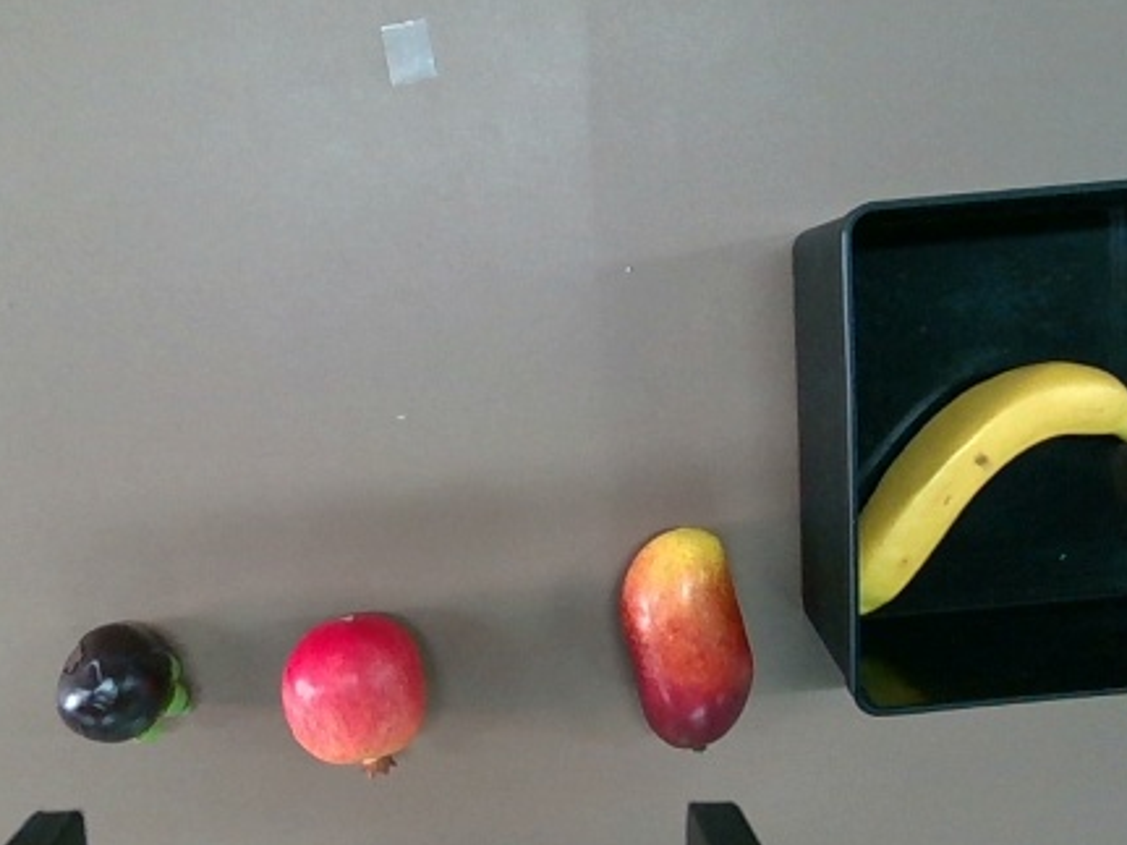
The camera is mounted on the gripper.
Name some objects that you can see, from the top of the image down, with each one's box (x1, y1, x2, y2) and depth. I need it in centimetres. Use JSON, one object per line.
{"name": "red apple", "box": [620, 528, 753, 751], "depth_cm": 52.3}
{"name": "red apple", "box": [282, 612, 426, 777], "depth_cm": 51.8}

